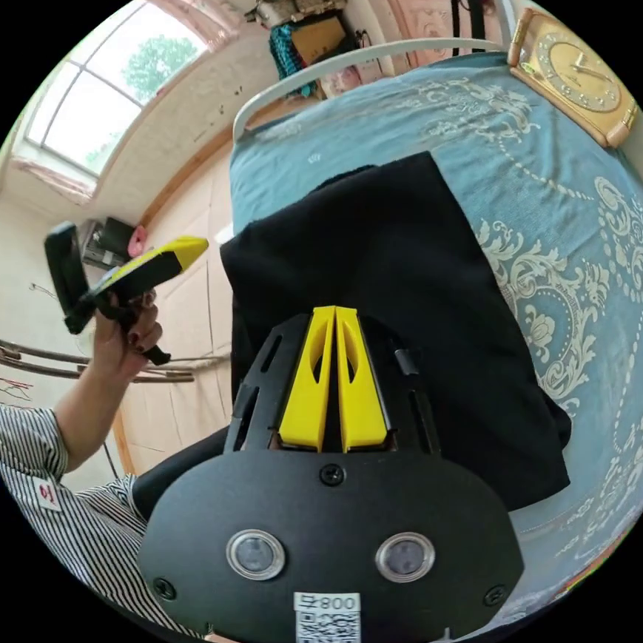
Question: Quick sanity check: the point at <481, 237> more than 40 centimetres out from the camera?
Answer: Nope.

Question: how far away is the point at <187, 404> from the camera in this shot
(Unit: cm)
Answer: 143.3 centimetres.

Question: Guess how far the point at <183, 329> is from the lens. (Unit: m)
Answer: 1.578 metres.

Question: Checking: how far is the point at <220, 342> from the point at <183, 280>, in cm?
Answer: 88.3 centimetres.

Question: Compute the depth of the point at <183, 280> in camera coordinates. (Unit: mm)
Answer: 1711 millimetres.

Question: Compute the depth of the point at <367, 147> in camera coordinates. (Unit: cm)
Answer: 32.8 centimetres.

